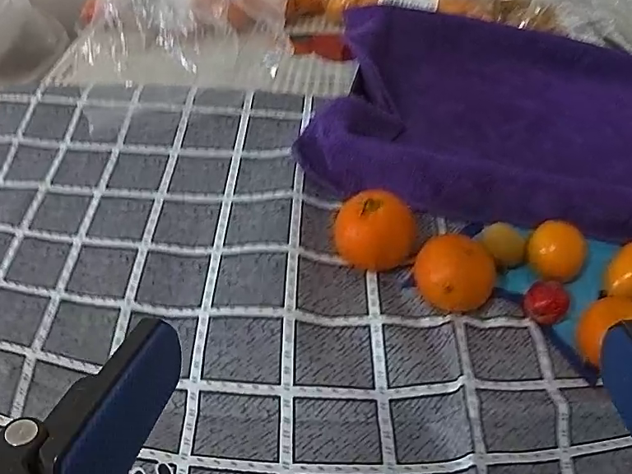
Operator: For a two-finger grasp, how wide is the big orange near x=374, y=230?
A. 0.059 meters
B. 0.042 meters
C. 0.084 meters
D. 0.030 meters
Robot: B.
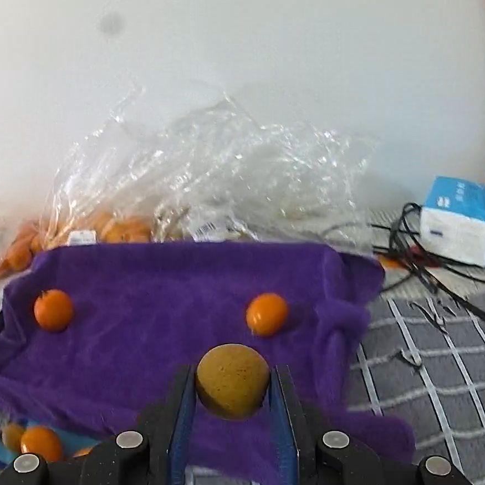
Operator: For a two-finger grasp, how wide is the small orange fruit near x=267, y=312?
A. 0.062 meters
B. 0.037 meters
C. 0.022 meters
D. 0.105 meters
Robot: B.
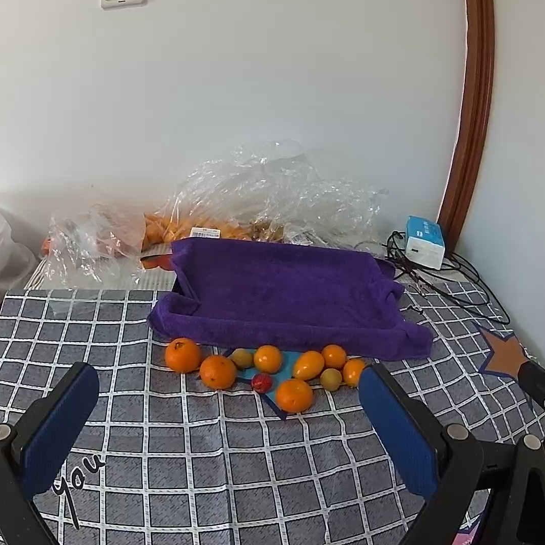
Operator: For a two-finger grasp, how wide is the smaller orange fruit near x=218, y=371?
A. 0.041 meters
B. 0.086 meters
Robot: A.
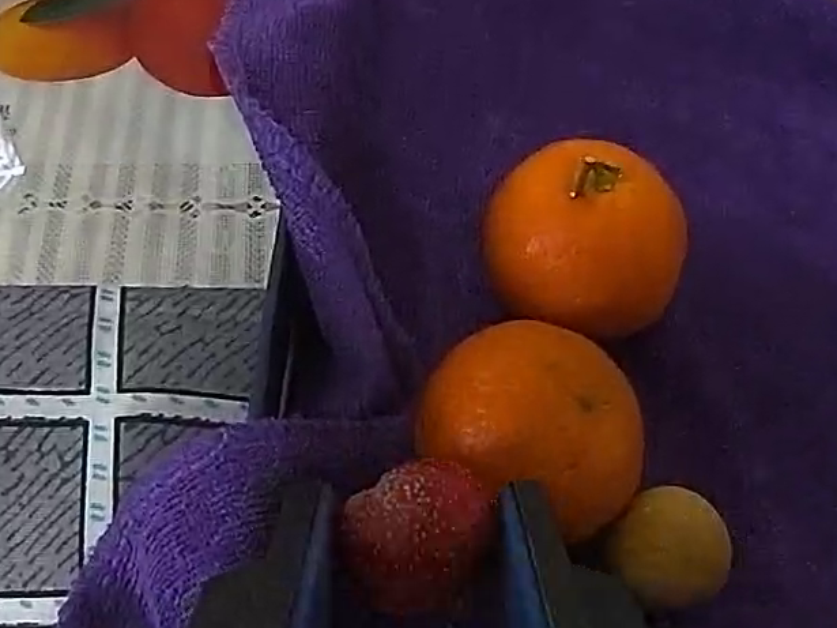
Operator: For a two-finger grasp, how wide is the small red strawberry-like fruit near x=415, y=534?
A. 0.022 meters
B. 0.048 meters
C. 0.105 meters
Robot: A.
